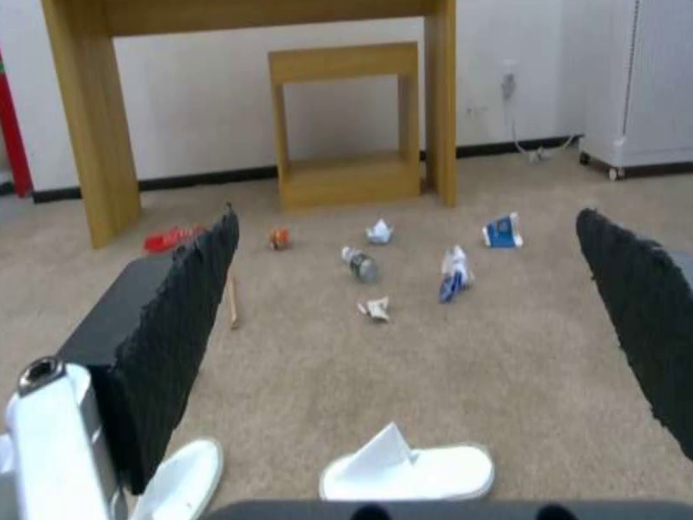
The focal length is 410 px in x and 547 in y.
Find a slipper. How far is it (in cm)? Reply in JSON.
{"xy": [385, 472], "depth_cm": 62.4}
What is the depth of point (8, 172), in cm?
212.3
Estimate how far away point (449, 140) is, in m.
1.58
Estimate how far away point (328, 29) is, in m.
2.04
